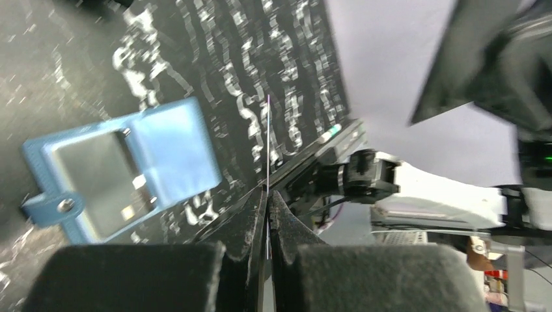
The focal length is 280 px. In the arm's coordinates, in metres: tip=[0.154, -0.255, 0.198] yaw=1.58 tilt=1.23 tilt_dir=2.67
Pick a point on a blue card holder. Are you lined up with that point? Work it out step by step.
Blue card holder: at (120, 167)
Where the gripper would land, going straight down: (111, 190)
Offset right in the image ~ 0.006 m
Offset up in the image ~ 0.023 m
Image right, in the arm's axes = (cos(yaw), sin(yaw)) = (cos(1.58), sin(1.58)) = (-0.009, 1.000)
Image up, in the arm's axes = (-sin(yaw), cos(yaw)) = (-1.000, -0.009)
Move = offset right * image right + offset up * image up = 0.006 * (-0.009, 1.000) + 0.023 * (-1.000, -0.009) = (-0.023, 0.006) m
Goal = tip + move = (0.154, -0.255) + (-0.023, 0.006) = (0.131, -0.249) m
Distance to move = sqrt((-0.023)**2 + 0.006**2) = 0.024 m
Lined up (within 0.02 m)? 0.024 >= 0.02, so no
